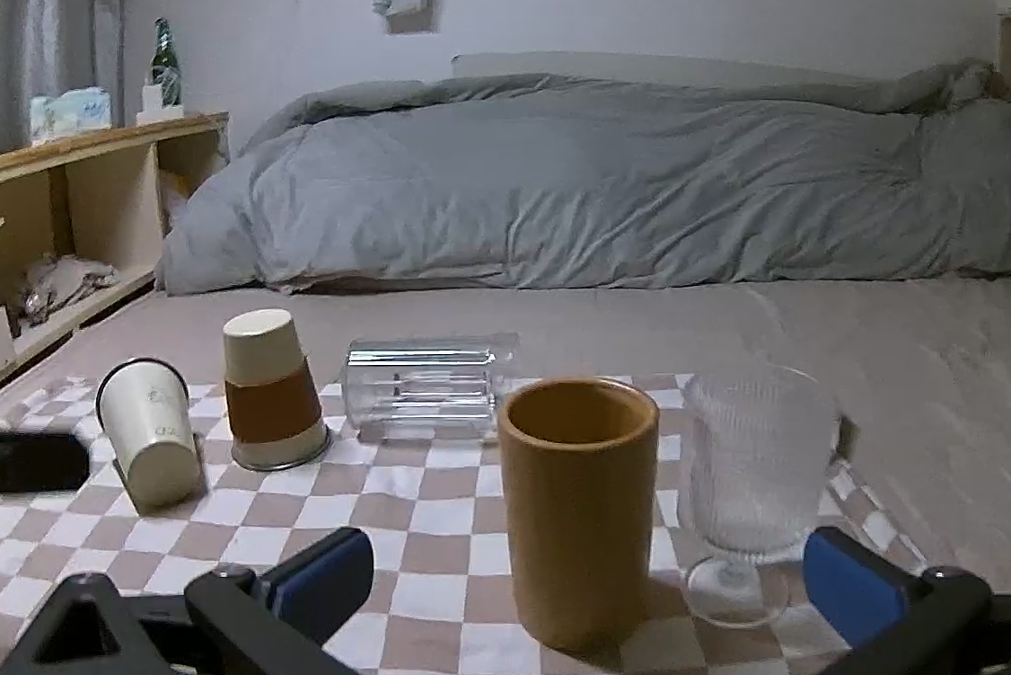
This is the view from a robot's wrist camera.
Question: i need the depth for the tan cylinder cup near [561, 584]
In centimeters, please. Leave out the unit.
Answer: 29.5

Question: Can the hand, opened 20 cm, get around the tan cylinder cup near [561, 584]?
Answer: yes

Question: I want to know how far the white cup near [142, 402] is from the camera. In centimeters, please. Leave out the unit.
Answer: 41.1

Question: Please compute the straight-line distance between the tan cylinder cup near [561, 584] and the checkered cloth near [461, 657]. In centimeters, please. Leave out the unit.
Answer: 6.7

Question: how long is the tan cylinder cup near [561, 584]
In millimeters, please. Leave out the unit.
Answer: 134

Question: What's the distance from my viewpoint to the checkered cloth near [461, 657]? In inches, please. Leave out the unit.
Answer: 12.0

